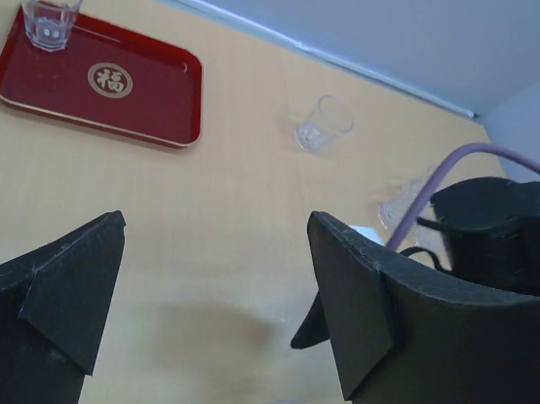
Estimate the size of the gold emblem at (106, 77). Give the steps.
True size ~ 5.5 cm
Endpoints: (90, 70), (131, 90)
Size in the image = sqrt((131 - 90)**2 + (90 - 70)**2) = 46 px
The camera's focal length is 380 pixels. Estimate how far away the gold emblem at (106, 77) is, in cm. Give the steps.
Depth = focal length * true size / size in the image = 380 * 5.5 / 46 = 45.4 cm
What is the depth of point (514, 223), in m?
0.233
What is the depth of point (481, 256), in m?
0.246
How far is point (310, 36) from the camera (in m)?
0.736
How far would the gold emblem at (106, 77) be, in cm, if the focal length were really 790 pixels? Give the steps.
Depth = focal length * true size / size in the image = 790 * 5.5 / 46 = 94.5 cm
